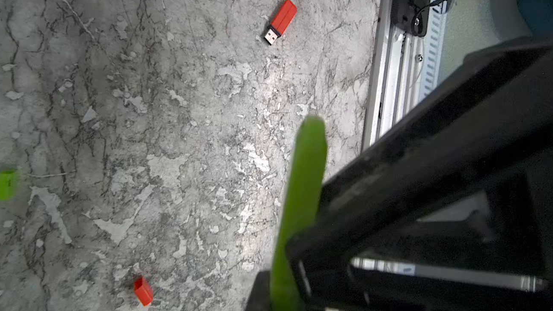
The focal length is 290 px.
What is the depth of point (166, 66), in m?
0.254
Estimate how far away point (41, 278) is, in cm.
21.2
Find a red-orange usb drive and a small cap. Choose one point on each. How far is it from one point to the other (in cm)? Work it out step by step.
Red-orange usb drive: pixel (288, 10), depth ≈ 30.8 cm
Small cap: pixel (142, 288), depth ≈ 23.9 cm
Difference across the image ≈ 27.2 cm
Depth difference = 30.8 − 23.9 = 6.9 cm
Distance = √(difference across the image² + depth difference²) = √(27.2² + 6.9²) = 28.1 cm
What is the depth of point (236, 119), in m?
0.286
